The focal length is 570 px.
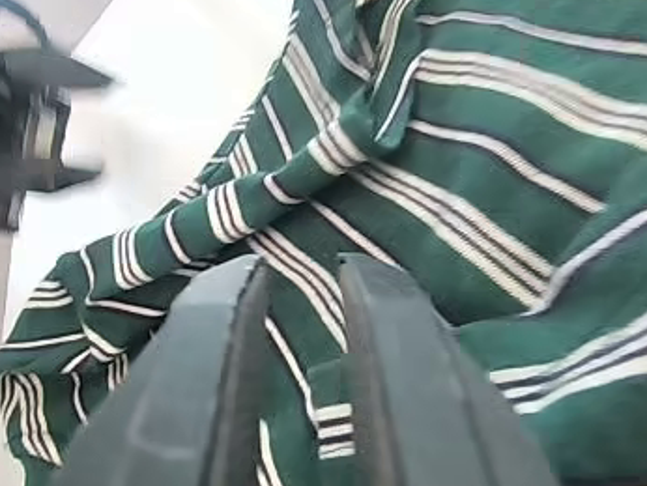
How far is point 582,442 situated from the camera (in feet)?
0.318

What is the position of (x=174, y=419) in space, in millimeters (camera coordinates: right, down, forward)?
(-17, 20, 62)

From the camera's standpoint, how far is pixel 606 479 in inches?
3.71

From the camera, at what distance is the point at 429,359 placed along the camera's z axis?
69 mm

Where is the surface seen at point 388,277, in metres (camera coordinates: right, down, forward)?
(0.010, 0.005, 0.087)

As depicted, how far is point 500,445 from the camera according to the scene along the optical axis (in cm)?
6.1

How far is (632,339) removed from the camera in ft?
0.340

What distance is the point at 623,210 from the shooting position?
0.391ft

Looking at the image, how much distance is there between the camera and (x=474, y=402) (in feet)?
0.212

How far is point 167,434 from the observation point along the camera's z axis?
0.060 metres

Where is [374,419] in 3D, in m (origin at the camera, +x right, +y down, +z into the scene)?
(0.006, 0.020, 0.063)

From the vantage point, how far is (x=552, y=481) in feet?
0.194
